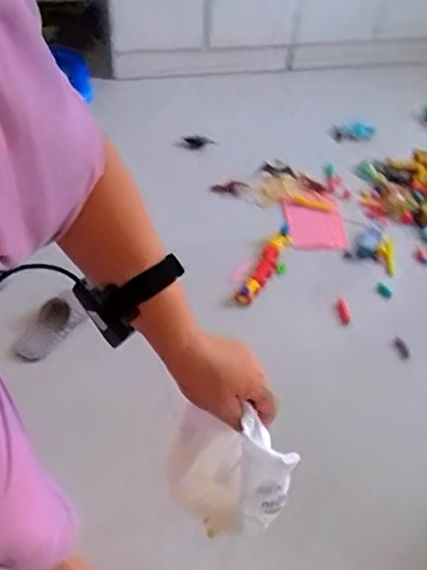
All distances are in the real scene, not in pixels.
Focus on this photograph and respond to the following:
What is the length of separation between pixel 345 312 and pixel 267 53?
1400 mm

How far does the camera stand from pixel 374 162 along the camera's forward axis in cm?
199.0

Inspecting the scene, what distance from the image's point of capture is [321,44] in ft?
7.995

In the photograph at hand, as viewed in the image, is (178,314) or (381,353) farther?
(381,353)

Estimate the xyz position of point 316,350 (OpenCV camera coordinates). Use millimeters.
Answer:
(277, 177, 1469)

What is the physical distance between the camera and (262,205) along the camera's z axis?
1.794 metres

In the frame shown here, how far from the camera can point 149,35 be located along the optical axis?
7.376ft

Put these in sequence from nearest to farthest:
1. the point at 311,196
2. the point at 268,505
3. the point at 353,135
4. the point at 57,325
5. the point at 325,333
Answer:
the point at 268,505 < the point at 57,325 < the point at 325,333 < the point at 311,196 < the point at 353,135

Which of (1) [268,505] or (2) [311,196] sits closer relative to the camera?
(1) [268,505]

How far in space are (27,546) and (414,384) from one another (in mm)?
1072

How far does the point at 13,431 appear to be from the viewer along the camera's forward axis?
1.943 ft

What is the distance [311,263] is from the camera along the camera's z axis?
5.262ft

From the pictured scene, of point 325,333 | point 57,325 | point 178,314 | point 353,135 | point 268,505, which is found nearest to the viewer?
point 178,314

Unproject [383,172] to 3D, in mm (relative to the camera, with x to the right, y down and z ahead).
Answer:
(599, -389, 1974)

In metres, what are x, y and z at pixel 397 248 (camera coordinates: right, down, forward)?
(0.556, -0.106, 1.674)

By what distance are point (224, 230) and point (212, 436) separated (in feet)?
3.959

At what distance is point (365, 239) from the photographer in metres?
1.668

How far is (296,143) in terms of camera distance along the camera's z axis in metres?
2.121

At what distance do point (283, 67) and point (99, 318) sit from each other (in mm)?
2180

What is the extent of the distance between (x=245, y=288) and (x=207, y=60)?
1202 millimetres

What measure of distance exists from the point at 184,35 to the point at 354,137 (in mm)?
784

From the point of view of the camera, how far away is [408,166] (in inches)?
77.92

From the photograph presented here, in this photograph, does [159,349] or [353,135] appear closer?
[159,349]
